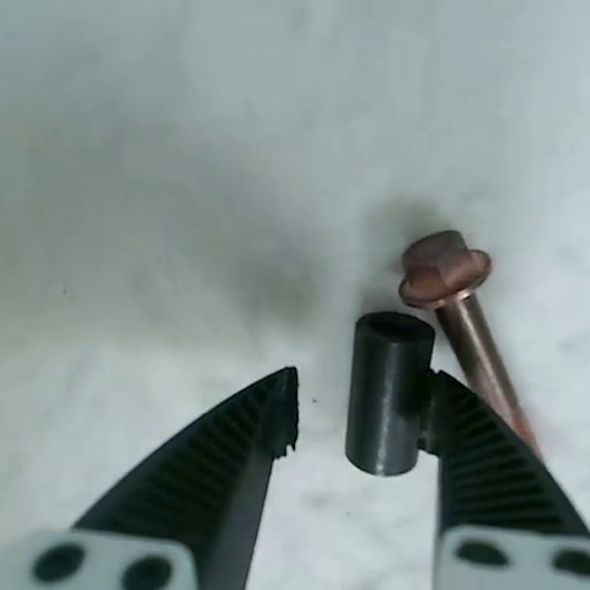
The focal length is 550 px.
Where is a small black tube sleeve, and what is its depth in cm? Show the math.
Pixel: (390, 392)
Edges: (384, 476), (397, 312)
Size in the image = sqrt((397 - 384)**2 + (476 - 312)**2) = 165 px
Physical size ~ 3.7 cm
Depth = focal length * physical size / size in the image = 550 * 3.7 / 165 = 12.3 cm
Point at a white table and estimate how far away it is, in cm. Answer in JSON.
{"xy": [111, 146], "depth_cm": 11.7}
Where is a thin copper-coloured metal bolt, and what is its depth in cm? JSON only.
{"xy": [470, 322], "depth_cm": 12.4}
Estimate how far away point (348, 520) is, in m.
0.150
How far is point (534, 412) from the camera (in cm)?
14.4
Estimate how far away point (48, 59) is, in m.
0.111
